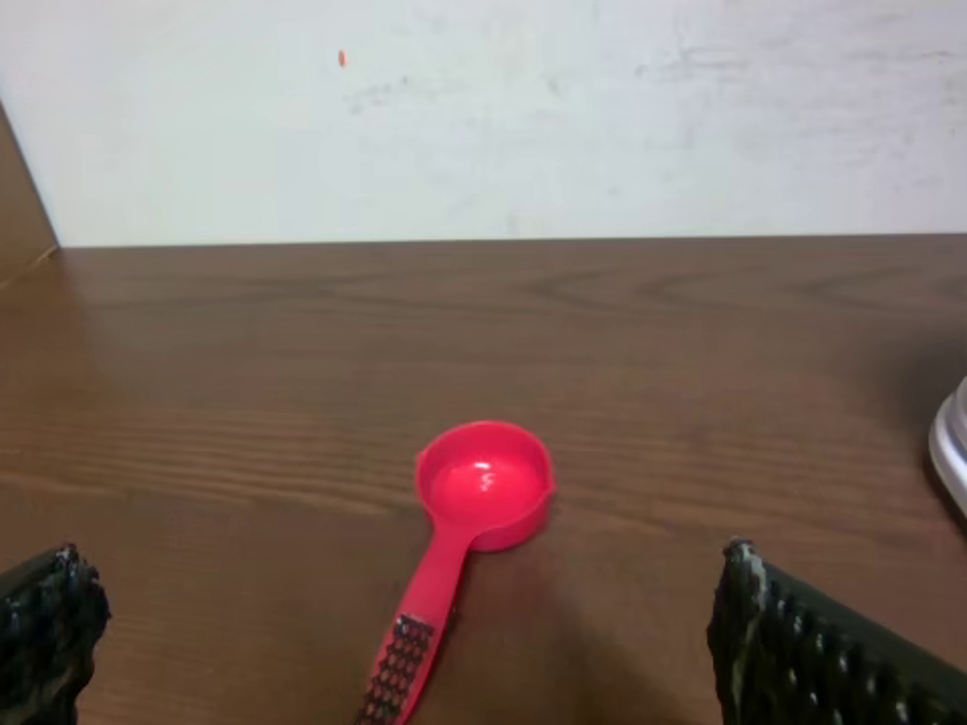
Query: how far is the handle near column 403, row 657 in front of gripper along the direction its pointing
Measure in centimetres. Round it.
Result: 10 centimetres
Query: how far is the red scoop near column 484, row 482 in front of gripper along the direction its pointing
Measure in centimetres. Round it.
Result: 20 centimetres
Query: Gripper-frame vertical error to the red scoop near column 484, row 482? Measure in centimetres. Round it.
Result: down 12 centimetres
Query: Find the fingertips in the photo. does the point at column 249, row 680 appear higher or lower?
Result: lower
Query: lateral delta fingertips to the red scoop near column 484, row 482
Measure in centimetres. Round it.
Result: right 4 centimetres
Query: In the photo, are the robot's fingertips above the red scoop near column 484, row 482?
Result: no
